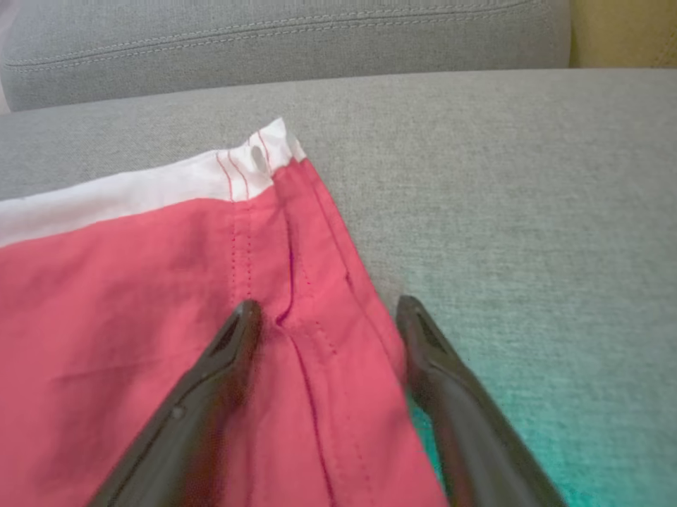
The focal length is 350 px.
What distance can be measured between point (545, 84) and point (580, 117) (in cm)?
3.1

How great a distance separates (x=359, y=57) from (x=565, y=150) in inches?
8.13

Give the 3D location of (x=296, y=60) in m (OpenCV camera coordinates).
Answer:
(-0.035, -0.159, 0.298)

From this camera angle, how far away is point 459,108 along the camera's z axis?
6.52 inches

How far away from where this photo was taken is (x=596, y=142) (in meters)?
0.142

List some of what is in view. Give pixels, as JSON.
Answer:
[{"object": "red cloth", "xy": [81, 316]}]

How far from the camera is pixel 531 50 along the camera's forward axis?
29.3cm

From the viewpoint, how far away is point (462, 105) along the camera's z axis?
167 mm

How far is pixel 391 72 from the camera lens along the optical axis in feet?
0.973

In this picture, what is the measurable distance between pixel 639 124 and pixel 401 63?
0.190 metres

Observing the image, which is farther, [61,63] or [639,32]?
[61,63]

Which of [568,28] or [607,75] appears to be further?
[568,28]

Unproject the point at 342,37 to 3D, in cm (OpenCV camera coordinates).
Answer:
(0.3, -17.1, 28.9)

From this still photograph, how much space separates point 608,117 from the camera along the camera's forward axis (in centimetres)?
15.4

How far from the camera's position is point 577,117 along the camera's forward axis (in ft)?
0.509

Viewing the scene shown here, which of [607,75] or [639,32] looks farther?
[639,32]

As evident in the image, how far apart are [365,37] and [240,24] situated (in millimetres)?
105

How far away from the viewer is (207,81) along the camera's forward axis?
0.312 meters
